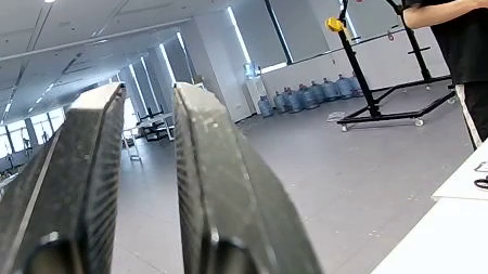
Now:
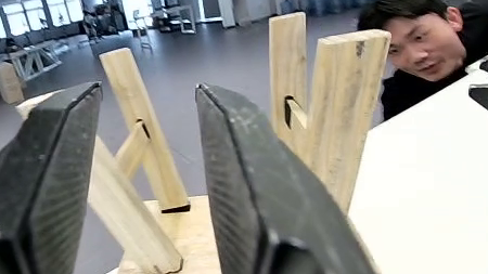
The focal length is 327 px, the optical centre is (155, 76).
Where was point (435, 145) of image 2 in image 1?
out of view
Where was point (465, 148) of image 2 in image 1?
out of view
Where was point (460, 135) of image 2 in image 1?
out of view
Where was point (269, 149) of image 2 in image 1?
on the gripper
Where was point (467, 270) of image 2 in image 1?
out of view
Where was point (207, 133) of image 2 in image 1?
on the gripper
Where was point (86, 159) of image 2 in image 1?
on the gripper
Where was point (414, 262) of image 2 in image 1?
out of view
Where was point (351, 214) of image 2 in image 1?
out of view
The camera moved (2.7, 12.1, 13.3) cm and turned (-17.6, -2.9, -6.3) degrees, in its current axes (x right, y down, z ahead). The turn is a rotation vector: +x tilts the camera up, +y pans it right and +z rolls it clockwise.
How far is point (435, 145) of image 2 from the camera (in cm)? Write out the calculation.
Same point in image 1: out of view, so can't triangulate
Depth ~ 45.6 cm
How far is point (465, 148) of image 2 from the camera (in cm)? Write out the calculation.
Same point in image 1: out of view, so can't triangulate
Depth ~ 43.6 cm
